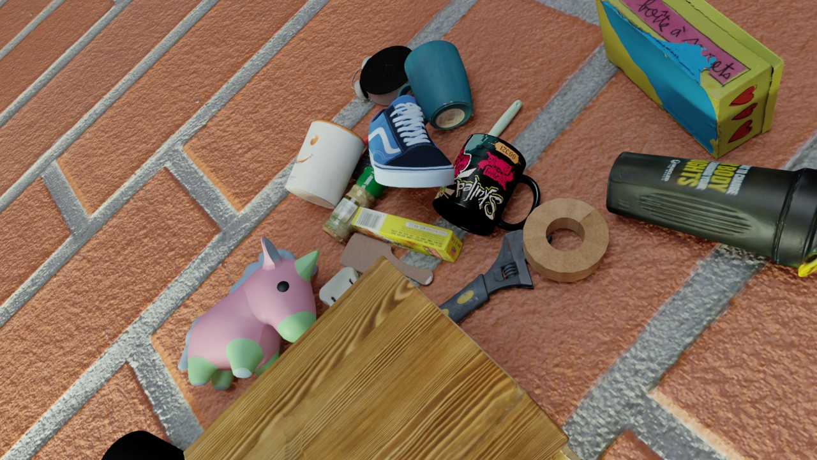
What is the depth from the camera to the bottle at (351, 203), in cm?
81.7
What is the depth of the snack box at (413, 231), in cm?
76.3
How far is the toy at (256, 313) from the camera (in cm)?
76.5
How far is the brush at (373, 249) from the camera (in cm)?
77.0
